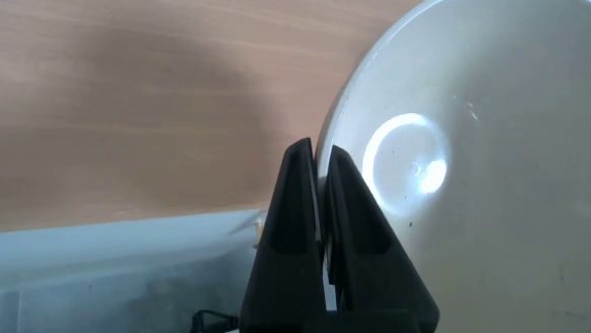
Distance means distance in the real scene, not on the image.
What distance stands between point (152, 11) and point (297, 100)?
0.400 feet

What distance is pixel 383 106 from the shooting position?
159 millimetres

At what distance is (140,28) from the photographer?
229 millimetres

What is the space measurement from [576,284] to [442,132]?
0.290 feet

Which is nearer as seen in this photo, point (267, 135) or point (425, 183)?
point (425, 183)

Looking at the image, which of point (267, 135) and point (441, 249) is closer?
point (441, 249)

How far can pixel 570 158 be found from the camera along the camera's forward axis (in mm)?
158

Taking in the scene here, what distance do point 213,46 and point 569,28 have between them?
0.685 feet

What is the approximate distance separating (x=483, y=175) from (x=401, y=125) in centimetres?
5.2

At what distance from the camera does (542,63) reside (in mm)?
151

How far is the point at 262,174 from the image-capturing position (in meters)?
0.23

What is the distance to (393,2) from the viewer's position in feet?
1.22

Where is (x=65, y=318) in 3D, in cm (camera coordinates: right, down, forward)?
(-52.9, 34.9, 75.2)

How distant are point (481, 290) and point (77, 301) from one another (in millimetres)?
893

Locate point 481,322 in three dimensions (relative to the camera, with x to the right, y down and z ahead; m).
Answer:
(0.085, 0.071, 0.152)

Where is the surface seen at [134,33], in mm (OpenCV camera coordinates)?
(-110, -91, 226)

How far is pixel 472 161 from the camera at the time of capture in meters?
0.18

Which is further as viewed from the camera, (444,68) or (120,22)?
(120,22)

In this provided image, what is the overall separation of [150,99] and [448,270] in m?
0.20

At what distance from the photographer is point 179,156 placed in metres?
0.21

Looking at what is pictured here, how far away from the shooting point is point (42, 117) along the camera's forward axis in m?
0.18
